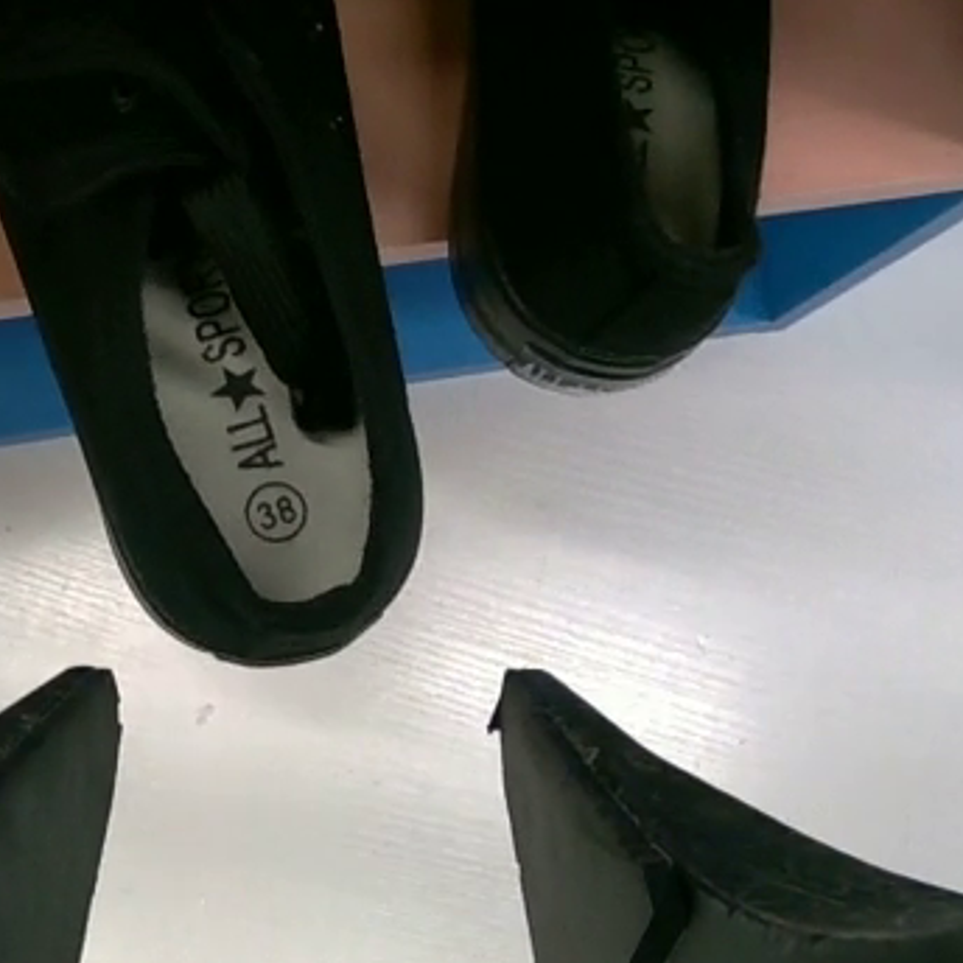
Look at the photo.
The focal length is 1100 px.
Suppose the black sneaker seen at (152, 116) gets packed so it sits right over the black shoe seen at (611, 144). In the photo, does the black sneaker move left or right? Right
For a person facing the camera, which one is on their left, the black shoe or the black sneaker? The black shoe
